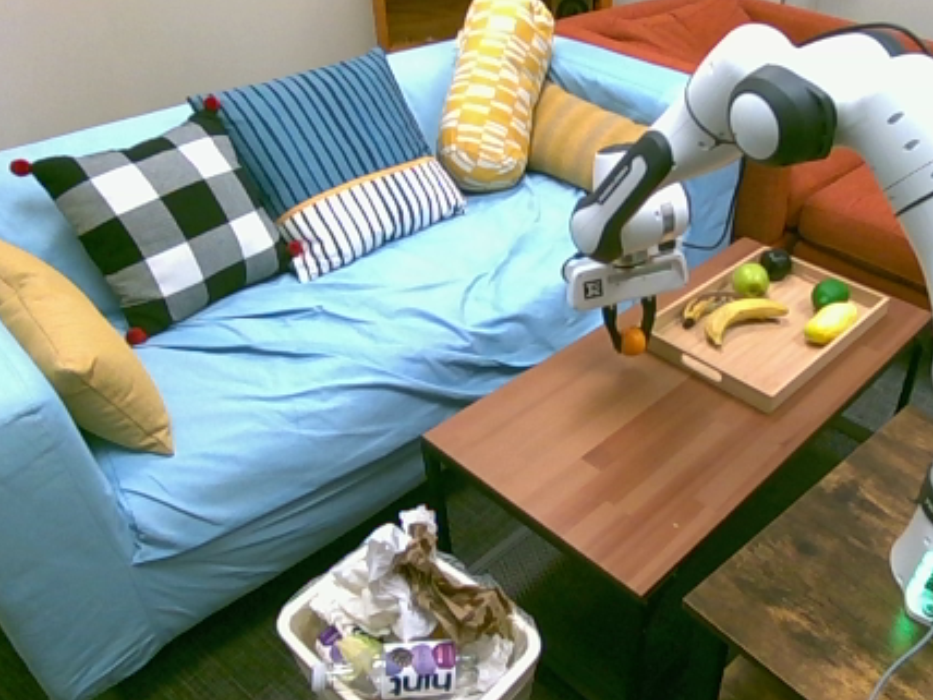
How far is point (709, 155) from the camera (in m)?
1.043
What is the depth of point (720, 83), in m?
0.974
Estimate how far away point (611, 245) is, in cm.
117.8
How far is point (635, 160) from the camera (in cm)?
108.5
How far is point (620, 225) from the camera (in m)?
1.148
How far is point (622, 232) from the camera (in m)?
1.164
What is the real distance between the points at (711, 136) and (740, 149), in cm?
4.3
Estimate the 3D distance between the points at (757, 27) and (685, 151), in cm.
16.3
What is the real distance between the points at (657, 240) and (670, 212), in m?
0.044
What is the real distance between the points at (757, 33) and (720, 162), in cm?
16.5
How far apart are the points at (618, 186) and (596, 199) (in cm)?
5.4
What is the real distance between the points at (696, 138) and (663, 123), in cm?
5.2
